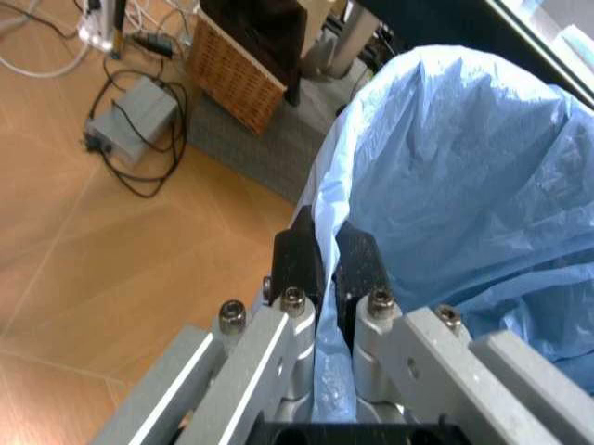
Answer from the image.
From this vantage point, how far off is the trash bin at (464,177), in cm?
about 18.2 cm
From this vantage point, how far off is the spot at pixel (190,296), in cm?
about 83.0 cm
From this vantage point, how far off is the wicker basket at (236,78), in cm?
about 97.2 cm
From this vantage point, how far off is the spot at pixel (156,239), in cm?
about 85.9 cm
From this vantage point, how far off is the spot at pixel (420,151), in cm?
about 16.6 cm
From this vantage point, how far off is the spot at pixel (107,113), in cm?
about 91.3 cm
